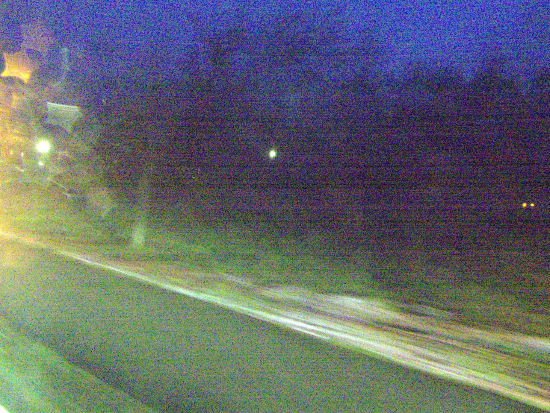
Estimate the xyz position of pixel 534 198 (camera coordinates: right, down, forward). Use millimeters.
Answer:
(7929, -245, 10846)

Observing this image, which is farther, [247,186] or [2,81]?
[2,81]

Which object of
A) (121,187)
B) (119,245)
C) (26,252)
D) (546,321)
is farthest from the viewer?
(121,187)

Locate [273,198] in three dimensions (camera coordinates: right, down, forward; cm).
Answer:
(-3, -31, 1412)

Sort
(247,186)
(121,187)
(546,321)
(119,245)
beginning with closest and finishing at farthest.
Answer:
(546,321), (119,245), (247,186), (121,187)

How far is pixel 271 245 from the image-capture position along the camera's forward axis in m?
11.6

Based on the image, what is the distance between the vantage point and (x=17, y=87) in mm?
18898

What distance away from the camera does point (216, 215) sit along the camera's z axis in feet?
46.0

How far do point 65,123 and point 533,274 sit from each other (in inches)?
817

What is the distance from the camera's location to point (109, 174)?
19195 mm

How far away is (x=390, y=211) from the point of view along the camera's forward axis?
11.9m

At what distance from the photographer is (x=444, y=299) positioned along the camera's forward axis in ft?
26.1

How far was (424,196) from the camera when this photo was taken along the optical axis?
12.0 metres

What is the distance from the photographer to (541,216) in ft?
33.3

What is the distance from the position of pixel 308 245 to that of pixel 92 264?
588 centimetres

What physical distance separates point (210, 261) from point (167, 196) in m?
6.64

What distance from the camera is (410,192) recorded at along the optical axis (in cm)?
1231

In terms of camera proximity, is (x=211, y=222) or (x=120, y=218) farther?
(x=120, y=218)

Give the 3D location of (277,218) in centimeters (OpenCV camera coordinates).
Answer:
(11, 40, 1286)

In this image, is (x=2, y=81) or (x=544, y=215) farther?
(x=2, y=81)

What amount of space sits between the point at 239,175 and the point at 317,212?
4.96 meters

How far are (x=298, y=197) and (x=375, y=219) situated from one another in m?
3.39

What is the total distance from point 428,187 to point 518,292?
5.06 m
